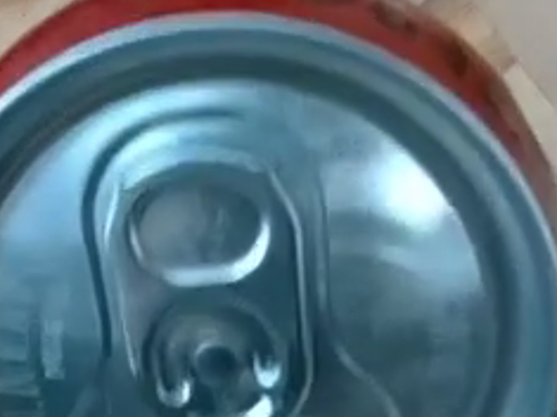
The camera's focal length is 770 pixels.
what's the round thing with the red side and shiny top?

a drink can

Would you say pixel (548, 145) is behind pixel (235, 190), depth-wise, from the camera's view?

Yes

what depth is the red can @ (238, 278) at
In m, please.

0.067 m

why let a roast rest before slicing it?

Resting helps the meat hold onto its juices when it's cut.

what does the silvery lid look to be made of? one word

metal

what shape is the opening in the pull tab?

rounded oval

